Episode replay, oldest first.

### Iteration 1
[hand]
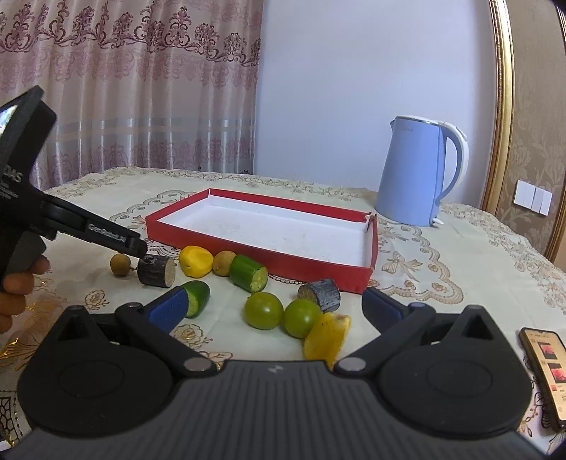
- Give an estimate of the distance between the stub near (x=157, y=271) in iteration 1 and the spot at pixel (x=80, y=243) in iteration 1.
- 0.198 metres

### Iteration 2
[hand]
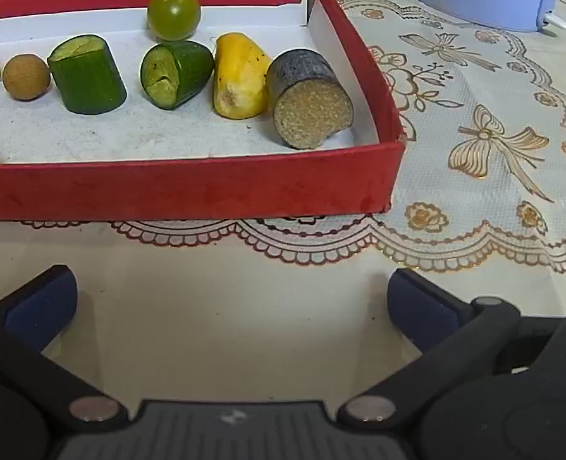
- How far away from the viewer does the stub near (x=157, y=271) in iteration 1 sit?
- 0.253 metres
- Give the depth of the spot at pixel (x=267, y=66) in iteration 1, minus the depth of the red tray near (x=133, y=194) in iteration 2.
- 1.155 metres
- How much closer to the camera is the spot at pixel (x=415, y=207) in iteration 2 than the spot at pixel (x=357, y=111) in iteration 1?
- 0.962 metres
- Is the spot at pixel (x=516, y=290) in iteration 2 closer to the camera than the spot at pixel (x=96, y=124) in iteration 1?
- yes
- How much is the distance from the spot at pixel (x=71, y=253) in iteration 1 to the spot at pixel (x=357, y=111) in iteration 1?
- 1.255 metres
